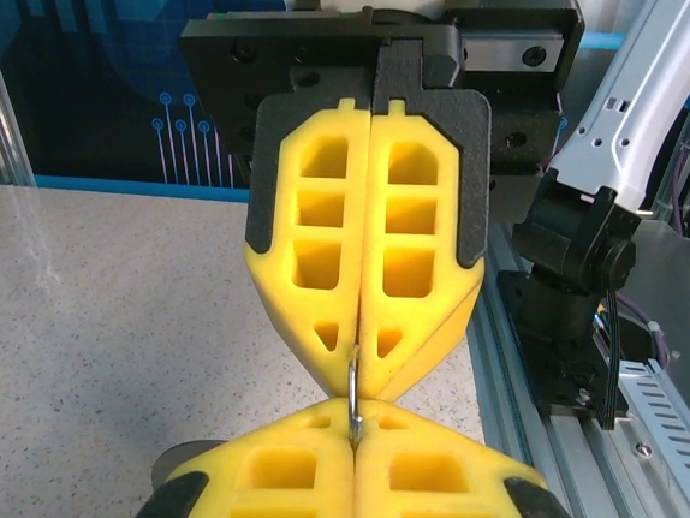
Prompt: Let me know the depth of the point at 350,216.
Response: 3.8 inches

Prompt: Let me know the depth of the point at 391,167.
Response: 4.0 inches

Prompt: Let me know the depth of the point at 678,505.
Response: 11.8 inches

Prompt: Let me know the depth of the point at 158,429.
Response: 13.4 inches

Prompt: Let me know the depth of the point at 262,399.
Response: 14.5 inches

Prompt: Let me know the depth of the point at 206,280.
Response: 20.0 inches

